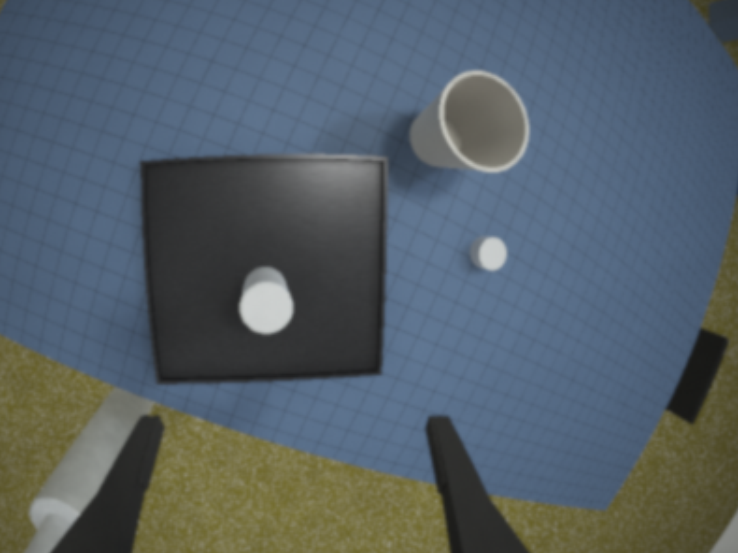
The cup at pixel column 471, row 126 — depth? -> roughly 39 cm
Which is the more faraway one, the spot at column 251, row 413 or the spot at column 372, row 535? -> the spot at column 372, row 535
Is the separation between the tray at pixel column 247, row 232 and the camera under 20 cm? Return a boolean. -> false
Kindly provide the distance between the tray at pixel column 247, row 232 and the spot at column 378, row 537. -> roughly 127 cm
